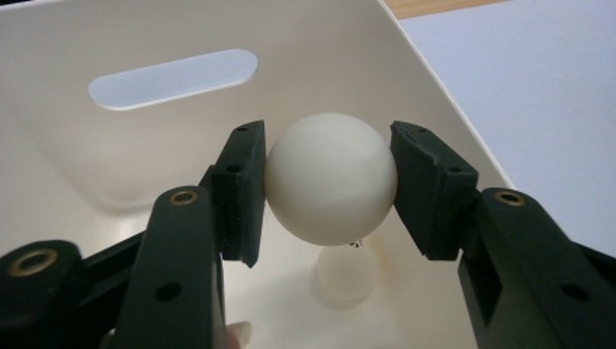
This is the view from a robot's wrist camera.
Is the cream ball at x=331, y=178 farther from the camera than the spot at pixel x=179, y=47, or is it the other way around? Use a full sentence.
Of the cream ball at x=331, y=178 and the spot at pixel x=179, y=47, the one sitting further away is the spot at pixel x=179, y=47.
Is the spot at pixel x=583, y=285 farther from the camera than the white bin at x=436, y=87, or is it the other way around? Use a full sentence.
Of the spot at pixel x=583, y=285 and the white bin at x=436, y=87, the one sitting further away is the white bin at x=436, y=87.
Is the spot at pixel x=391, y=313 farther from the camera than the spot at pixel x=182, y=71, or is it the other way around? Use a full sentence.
Of the spot at pixel x=391, y=313 and the spot at pixel x=182, y=71, the one sitting further away is the spot at pixel x=182, y=71.
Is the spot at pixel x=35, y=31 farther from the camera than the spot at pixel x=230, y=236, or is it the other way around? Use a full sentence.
Of the spot at pixel x=35, y=31 and the spot at pixel x=230, y=236, the one sitting further away is the spot at pixel x=35, y=31.
